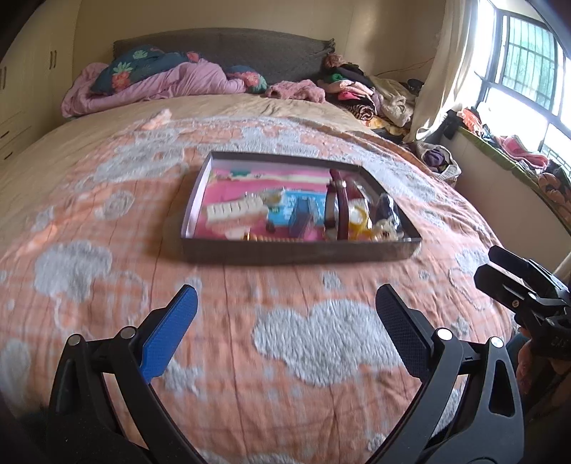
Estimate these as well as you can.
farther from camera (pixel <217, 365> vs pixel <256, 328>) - Pixel <256, 328>
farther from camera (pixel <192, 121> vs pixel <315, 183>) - Pixel <192, 121>
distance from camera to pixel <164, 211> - 27.3cm
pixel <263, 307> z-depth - 19.9cm
